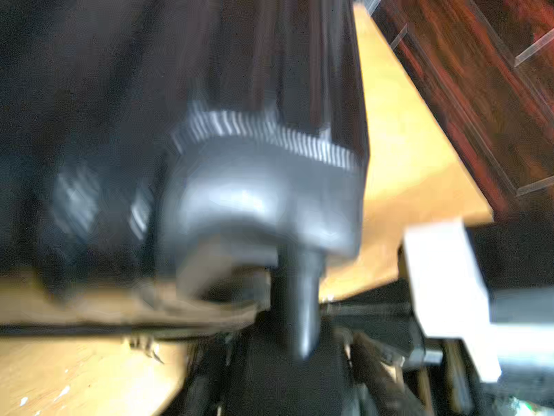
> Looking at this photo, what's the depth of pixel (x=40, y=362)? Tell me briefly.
Somewhere near 18.8 cm.
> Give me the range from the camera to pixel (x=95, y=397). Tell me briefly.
19.4 cm from the camera.
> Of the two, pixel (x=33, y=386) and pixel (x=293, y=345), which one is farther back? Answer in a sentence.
Pixel (x=33, y=386) is farther.
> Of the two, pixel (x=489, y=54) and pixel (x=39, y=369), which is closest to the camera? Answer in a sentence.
The closer one is pixel (x=39, y=369).
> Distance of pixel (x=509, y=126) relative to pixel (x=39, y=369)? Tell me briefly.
Best guess: 79.4 cm.
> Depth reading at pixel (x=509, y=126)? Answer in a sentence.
I'd estimate 48.4 cm.
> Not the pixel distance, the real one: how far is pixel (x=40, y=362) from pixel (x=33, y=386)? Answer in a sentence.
They're about 1.5 cm apart.
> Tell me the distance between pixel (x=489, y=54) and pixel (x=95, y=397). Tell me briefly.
About 78.3 cm, straight-line.
